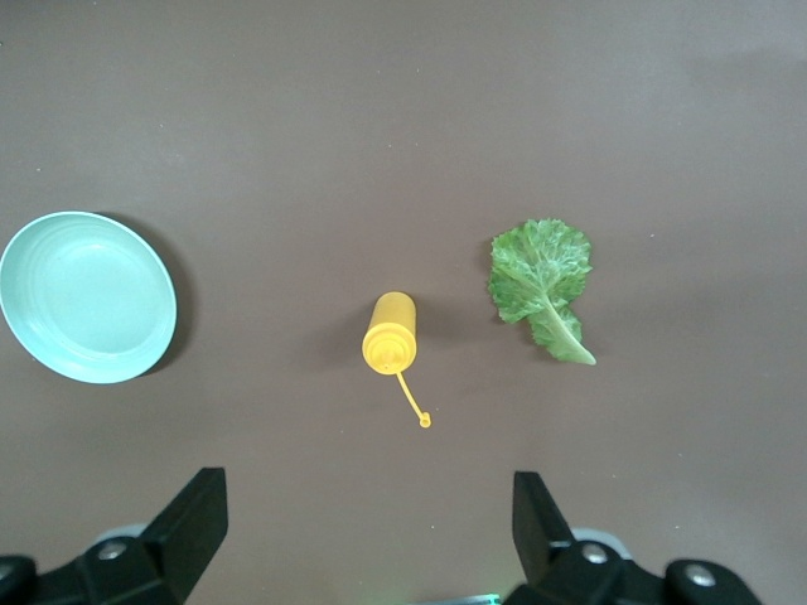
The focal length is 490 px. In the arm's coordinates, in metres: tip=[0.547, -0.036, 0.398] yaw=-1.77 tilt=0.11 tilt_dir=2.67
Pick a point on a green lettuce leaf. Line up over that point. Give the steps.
Green lettuce leaf: pixel (542, 265)
Spot straight below the gripper: (403, 278)
Offset right in the image ≈ 0.151 m
Offset up in the image ≈ 0.016 m
Image right, in the arm's axes = (cos(yaw), sin(yaw)) = (cos(-1.77), sin(-1.77)) = (-0.198, -0.980)
Image up, in the arm's axes = (-sin(yaw), cos(yaw)) = (0.980, -0.198)
Move = offset right * image right + offset up * image up = 0.151 * (-0.198, -0.980) + 0.016 * (0.980, -0.198) = (-0.014, -0.151) m
Target = tip + move = (0.547, -0.036) + (-0.014, -0.151) = (0.533, -0.187) m
Distance to move = sqrt((-0.014)^2 + (-0.151)^2) = 0.152 m
Lined up already (within 0.02 m)? 0.152 >= 0.02, so no
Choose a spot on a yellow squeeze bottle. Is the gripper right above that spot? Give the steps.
Yellow squeeze bottle: pixel (391, 345)
Spot straight below the gripper: (403, 278)
Offset right in the image ≈ -0.008 m
Offset up in the image ≈ -0.032 m
Image right, in the arm's axes = (cos(yaw), sin(yaw)) = (cos(-1.77), sin(-1.77)) = (-0.198, -0.980)
Image up, in the arm's axes = (-sin(yaw), cos(yaw)) = (0.980, -0.198)
Move = offset right * image right + offset up * image up = -0.008 * (-0.198, -0.980) + (-0.032) * (0.980, -0.198) = (-0.030, 0.014) m
Target = tip + move = (0.547, -0.036) + (-0.030, 0.014) = (0.517, -0.022) m
Distance to move = sqrt((-0.030)^2 + 0.014^2) = 0.033 m
Lined up (within 0.02 m)? 0.033 >= 0.02, so no
